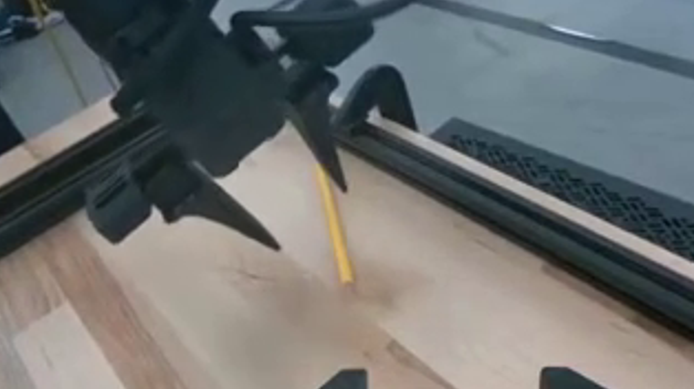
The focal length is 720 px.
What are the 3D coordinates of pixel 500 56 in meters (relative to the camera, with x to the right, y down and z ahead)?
(0.517, -0.457, 2.439)

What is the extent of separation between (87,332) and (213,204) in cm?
14.6

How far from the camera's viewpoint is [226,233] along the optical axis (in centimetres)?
52.2

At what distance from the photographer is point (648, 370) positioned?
332 millimetres

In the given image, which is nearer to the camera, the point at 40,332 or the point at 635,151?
the point at 40,332

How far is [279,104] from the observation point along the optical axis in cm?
35.5

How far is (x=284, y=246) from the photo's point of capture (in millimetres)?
491

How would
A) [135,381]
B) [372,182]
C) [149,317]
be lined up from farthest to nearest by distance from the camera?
1. [372,182]
2. [149,317]
3. [135,381]

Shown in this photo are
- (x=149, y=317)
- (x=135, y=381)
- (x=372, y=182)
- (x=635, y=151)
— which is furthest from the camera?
(x=635, y=151)

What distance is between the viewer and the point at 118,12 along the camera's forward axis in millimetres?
356

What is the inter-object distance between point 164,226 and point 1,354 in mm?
142

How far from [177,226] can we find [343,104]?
6.13 inches

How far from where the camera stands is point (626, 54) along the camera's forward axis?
2230 mm

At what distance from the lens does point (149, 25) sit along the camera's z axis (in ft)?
1.180

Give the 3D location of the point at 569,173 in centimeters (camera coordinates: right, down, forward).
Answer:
(25.3, -2.3, 81.2)

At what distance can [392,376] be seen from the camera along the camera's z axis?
1.229 ft

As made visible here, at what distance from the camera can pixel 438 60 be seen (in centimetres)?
252.7

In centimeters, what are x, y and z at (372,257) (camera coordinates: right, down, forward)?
(1.7, 4.1, 45.5)

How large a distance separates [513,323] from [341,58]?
0.172m

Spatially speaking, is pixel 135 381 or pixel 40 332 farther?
pixel 40 332

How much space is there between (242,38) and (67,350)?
244 millimetres

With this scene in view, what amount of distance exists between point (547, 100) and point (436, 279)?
72.63 inches
